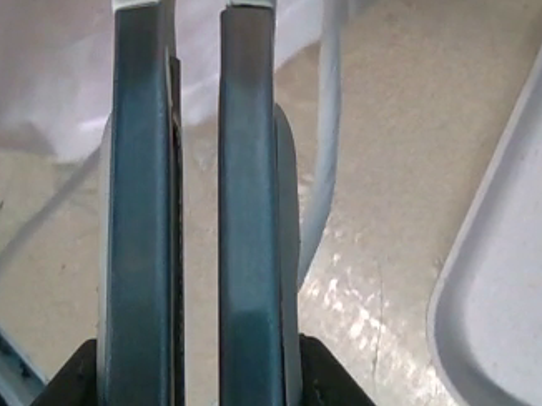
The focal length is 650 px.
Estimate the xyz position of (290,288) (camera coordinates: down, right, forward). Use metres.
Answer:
(0.010, 0.002, 0.082)

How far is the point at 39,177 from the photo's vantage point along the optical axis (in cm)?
31.5

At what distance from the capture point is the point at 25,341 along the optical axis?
0.33m

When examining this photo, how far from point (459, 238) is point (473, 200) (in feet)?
0.04

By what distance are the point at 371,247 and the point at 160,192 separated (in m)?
0.17

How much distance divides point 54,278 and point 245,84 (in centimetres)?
26.3

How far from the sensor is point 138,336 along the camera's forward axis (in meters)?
0.08

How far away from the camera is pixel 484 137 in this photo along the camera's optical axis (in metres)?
0.22

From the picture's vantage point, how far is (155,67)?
0.266 ft

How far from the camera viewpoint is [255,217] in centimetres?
8.0

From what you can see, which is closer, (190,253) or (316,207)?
(316,207)

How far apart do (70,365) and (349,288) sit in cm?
17.6

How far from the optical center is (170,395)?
0.07m

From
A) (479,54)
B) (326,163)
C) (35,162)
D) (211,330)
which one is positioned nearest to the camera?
(479,54)

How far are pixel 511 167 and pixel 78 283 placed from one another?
0.20m

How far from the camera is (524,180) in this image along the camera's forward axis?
0.704 ft

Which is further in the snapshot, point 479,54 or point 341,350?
point 341,350

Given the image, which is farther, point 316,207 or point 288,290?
point 316,207

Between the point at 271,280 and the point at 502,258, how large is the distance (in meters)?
0.16

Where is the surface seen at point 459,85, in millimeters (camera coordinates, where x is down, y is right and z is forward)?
(-39, 62, 221)

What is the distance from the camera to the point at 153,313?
76 mm

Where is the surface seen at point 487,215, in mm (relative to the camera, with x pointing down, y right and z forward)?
(3, 69, 219)

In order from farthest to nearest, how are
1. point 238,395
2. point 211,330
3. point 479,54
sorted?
point 211,330
point 479,54
point 238,395
